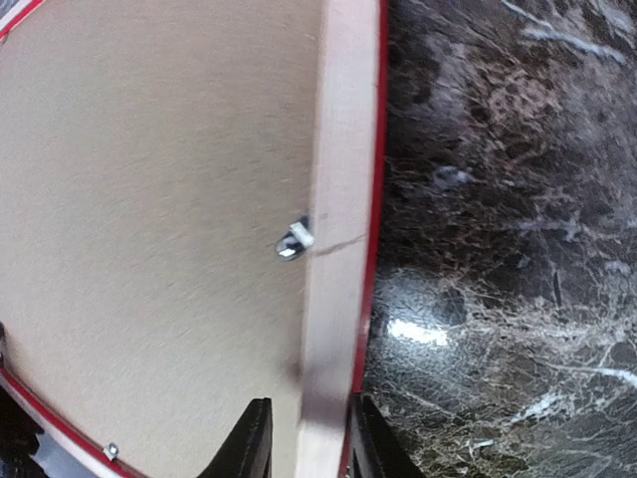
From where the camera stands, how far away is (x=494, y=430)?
0.463 feet

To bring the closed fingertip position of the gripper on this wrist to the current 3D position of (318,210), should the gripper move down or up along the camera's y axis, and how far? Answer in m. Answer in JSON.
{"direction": "up", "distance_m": 0.060}

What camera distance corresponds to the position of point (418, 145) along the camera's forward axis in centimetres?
12.5

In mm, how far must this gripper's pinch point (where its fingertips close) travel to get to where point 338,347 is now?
23

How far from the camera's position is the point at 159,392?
0.148 m

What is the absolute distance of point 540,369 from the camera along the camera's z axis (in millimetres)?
127

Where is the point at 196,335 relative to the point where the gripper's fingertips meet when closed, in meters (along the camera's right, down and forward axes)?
(-0.048, -0.012, 0.042)

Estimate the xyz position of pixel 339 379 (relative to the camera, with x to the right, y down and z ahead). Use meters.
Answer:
(0.009, 0.040, 0.091)

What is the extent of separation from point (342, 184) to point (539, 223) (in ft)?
0.284

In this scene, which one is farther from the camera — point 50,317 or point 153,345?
point 50,317

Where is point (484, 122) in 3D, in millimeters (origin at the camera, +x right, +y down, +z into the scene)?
(67, -45, 113)

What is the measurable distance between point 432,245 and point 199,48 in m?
0.125

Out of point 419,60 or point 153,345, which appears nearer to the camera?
point 419,60

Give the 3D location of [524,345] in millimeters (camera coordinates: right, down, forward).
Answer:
(96, 47, 127)

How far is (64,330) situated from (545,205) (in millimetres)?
263

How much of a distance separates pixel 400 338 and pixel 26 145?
26.3cm

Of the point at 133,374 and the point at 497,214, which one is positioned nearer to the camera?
the point at 497,214

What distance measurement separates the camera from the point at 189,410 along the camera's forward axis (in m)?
0.144

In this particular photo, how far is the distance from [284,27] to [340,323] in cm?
10.4

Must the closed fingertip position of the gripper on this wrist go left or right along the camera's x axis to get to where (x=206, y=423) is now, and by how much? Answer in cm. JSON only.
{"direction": "left", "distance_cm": 5.0}

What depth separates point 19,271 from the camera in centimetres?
18.2

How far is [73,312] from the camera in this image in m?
0.164

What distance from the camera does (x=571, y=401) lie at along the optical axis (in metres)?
0.123

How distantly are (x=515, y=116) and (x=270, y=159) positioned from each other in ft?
0.311

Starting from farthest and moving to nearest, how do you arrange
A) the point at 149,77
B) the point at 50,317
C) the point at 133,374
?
the point at 50,317, the point at 133,374, the point at 149,77

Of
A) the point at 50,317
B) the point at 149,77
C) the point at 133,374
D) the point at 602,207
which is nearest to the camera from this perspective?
the point at 602,207

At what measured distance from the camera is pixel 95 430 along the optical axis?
0.176 meters
